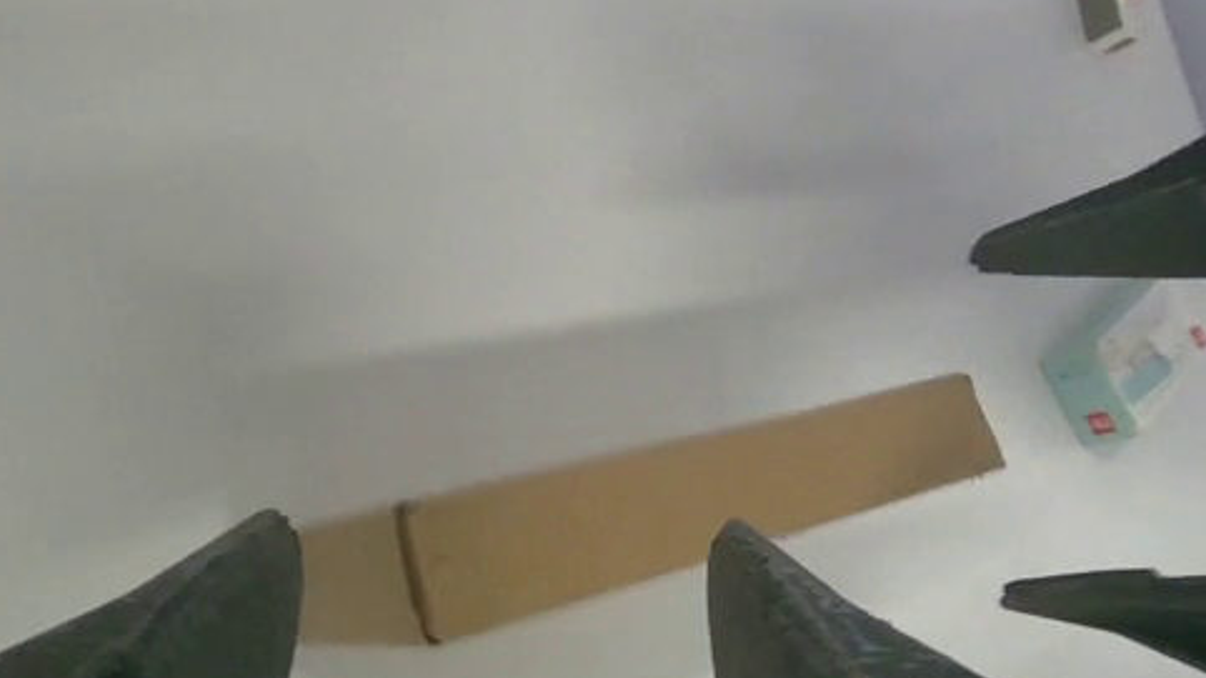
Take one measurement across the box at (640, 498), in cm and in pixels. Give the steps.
True size ≈ 3.0 cm
Edge pixels: (630, 452), (658, 574)
Apparent size = √((658 − 630)² + (574 − 452)²) = 125 px
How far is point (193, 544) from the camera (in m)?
0.33
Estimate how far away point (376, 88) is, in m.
0.41
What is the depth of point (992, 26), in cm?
62.8
